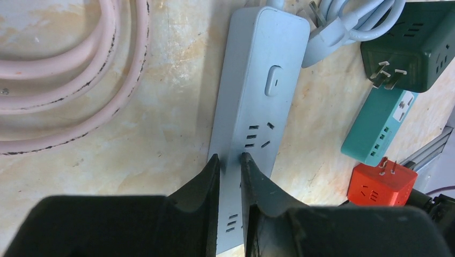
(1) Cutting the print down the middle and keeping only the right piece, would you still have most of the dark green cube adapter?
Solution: yes
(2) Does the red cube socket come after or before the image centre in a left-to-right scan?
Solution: after
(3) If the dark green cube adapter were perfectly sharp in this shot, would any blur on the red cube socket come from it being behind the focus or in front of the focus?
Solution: behind the focus
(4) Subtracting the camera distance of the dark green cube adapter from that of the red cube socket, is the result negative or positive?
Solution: positive
